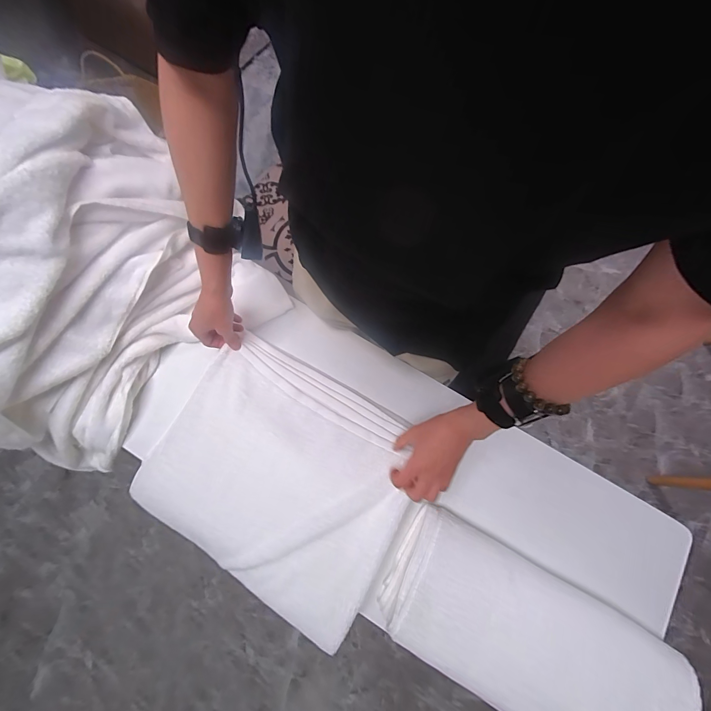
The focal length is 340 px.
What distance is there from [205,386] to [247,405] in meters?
0.08

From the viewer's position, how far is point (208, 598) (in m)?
1.19

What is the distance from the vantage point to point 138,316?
23.15 inches

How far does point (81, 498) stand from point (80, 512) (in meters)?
0.05

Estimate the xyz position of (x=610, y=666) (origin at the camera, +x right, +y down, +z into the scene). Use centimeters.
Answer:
(35.4, 43.3, 46.7)

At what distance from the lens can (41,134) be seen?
0.47 meters

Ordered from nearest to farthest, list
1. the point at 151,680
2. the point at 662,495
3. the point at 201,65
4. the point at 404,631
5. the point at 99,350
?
the point at 201,65 < the point at 404,631 < the point at 99,350 < the point at 151,680 < the point at 662,495

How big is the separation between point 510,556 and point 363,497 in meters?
0.23

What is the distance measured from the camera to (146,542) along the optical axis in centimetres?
126.5

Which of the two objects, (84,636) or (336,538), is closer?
(336,538)

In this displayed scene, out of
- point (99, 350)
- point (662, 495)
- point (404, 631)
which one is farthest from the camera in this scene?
point (662, 495)

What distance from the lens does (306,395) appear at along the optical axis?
1.936ft

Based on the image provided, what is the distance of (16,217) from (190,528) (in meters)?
0.51

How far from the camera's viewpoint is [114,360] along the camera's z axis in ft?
1.91

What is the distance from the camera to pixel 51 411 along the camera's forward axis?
559 mm

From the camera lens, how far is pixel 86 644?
1.16 m

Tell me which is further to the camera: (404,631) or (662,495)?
(662,495)

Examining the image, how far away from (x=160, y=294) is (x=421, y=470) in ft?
1.76

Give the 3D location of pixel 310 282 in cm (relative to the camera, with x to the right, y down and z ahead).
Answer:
(-7.4, -12.1, 55.5)

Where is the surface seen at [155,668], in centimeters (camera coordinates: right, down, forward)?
(-66.7, 104.6, 112.2)

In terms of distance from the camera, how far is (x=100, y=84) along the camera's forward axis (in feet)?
4.09

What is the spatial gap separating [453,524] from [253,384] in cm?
39.8

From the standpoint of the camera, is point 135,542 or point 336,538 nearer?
point 336,538
